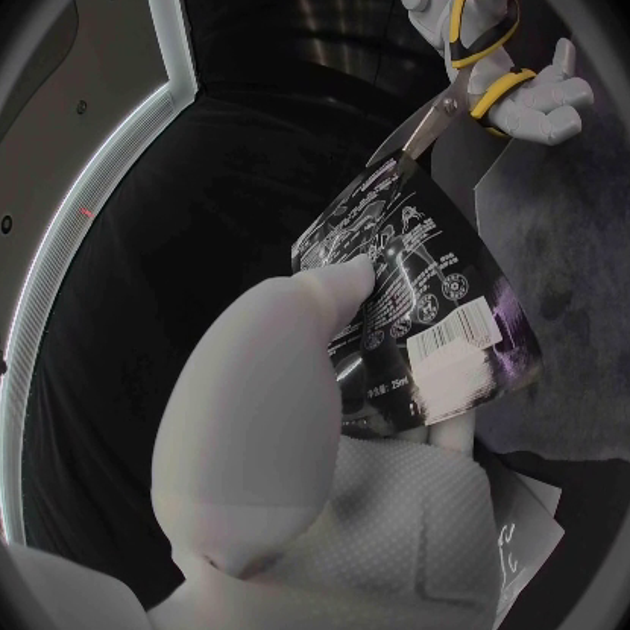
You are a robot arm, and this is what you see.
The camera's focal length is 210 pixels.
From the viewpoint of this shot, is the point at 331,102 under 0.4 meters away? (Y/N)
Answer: N
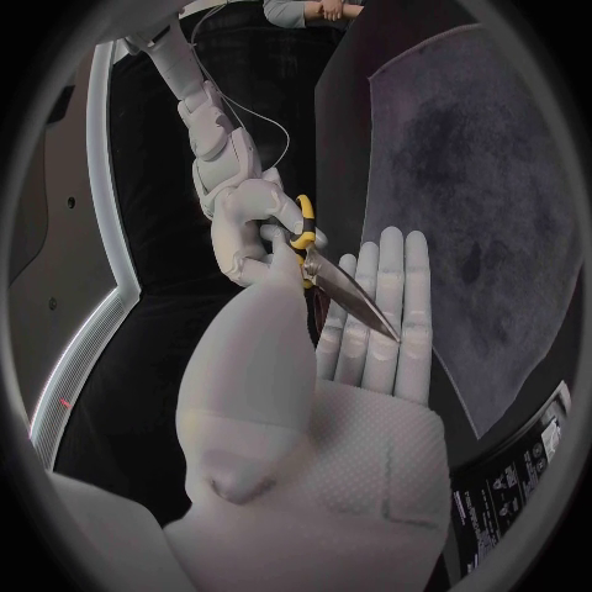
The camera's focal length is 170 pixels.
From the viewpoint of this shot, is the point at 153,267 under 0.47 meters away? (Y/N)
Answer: N
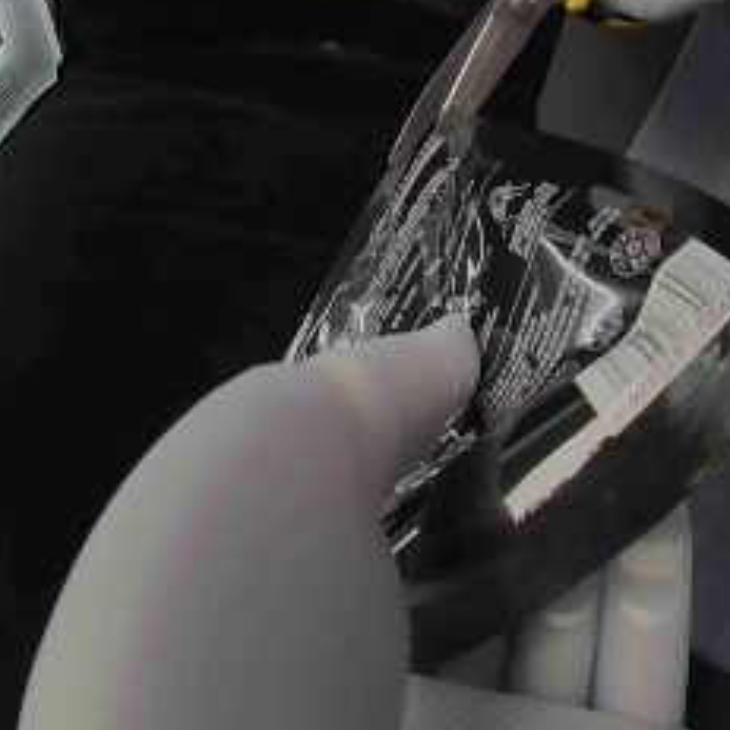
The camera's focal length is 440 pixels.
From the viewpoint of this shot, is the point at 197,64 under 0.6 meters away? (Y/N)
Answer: N
